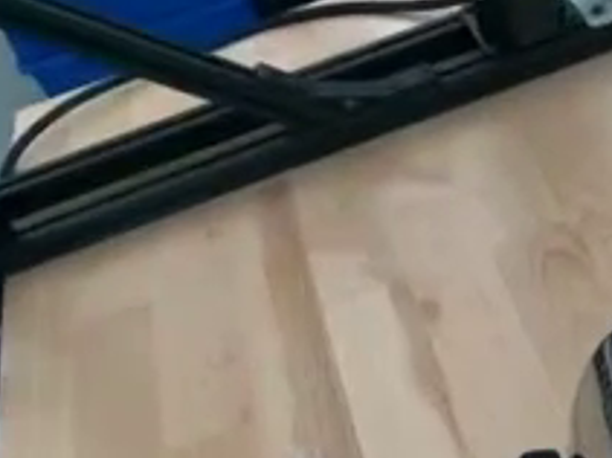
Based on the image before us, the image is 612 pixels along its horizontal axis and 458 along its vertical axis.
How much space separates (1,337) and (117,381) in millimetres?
96

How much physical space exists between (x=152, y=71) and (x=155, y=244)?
10.6 cm

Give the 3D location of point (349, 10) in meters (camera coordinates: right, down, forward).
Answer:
(0.035, -0.158, 0.707)

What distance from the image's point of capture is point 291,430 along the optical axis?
45.1cm

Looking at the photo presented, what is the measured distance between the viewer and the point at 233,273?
1.798 ft

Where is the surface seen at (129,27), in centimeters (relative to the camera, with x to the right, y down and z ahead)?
(-9.1, -10.6, 54.2)

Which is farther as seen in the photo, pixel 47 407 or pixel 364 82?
pixel 364 82

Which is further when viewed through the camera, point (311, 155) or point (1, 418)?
point (311, 155)

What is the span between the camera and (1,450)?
1.671 ft

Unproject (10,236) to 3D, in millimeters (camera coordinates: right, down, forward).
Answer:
(-175, 7, 609)

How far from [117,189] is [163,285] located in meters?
0.085

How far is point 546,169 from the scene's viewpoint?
0.522 meters

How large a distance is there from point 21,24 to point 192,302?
0.544 feet

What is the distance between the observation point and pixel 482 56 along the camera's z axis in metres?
0.587

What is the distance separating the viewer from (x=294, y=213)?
22.40 inches

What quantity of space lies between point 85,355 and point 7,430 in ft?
0.182

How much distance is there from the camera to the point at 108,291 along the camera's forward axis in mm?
574

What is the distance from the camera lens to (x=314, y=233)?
1.802ft

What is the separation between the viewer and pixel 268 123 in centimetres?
62.1
